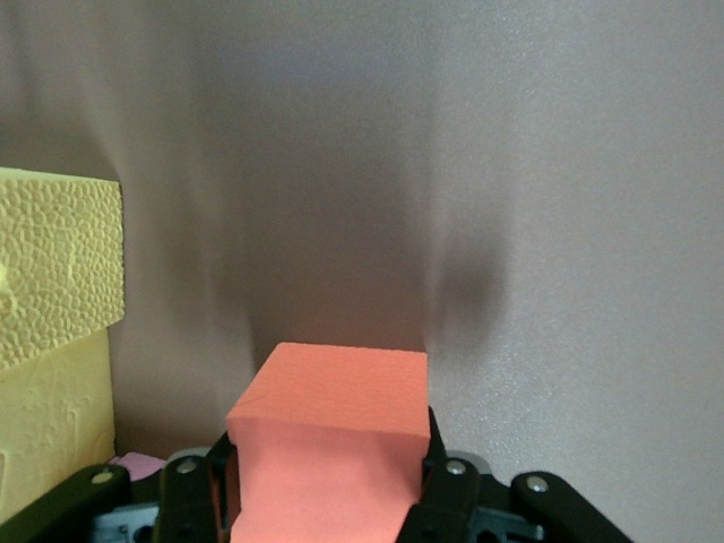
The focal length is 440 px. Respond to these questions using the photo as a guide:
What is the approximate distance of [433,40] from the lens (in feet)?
0.494

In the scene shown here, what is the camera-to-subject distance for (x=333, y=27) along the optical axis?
0.505 feet

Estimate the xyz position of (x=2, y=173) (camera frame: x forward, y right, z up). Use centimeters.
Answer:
(13.5, -11.2, 3.2)

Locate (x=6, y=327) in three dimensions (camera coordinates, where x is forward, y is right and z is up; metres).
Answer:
(0.133, -0.110, -0.016)

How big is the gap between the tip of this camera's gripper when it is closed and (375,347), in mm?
38

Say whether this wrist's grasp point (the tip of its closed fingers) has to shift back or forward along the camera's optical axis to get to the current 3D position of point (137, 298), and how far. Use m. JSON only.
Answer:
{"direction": "forward", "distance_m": 0.020}

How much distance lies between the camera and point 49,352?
0.518 ft

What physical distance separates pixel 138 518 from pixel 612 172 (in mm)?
175

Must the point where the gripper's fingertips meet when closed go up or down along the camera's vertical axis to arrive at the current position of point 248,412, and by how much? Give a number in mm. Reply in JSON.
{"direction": "up", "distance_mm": 23}

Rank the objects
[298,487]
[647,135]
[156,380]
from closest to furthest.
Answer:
[298,487]
[647,135]
[156,380]

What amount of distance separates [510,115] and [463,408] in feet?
0.366

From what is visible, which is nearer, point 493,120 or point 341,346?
point 493,120

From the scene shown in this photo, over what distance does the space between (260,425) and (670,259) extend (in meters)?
0.149

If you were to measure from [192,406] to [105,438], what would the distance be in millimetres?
43

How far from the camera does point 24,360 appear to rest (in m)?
0.140

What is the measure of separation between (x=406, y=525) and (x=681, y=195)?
142mm

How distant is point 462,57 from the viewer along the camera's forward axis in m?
0.150

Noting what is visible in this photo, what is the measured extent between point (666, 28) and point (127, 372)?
0.242 meters

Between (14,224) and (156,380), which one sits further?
(156,380)

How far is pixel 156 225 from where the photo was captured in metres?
0.177

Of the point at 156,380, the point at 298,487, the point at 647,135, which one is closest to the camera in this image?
the point at 298,487

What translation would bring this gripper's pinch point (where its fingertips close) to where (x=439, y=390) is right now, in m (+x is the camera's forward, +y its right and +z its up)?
(0.010, 0.040, 0.017)

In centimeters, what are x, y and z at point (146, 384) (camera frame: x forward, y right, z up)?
(19.1, -9.6, -4.7)

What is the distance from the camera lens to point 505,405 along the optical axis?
0.172 m

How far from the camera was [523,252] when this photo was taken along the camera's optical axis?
0.160 m

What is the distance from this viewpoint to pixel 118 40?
0.165 metres

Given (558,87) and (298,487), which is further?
(558,87)
